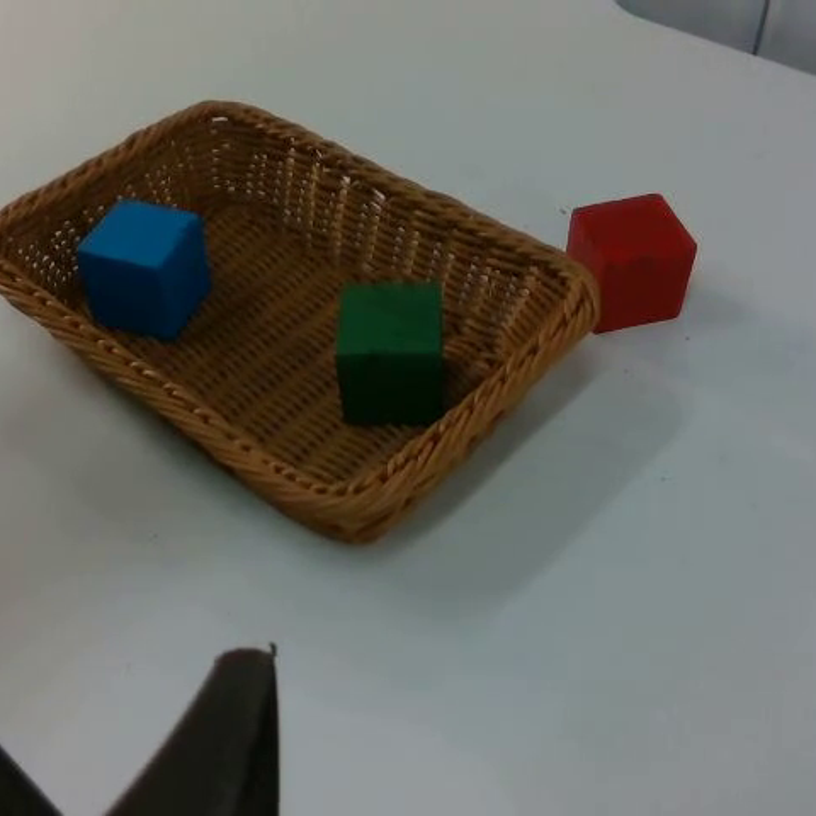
(1) In the real world, how long is the green cube near (388,322)?
A) 68 millimeters
B) 43 millimeters
Solution: A) 68 millimeters
(2) How wide is the blue cube near (143,264), for grasping purposes?
A) 25 millimeters
B) 75 millimeters
C) 131 millimeters
D) 43 millimeters
Solution: B) 75 millimeters
(3) will need to grip the green cube near (388,322), how wide is it
A) 48 millimeters
B) 89 millimeters
C) 26 millimeters
Solution: A) 48 millimeters
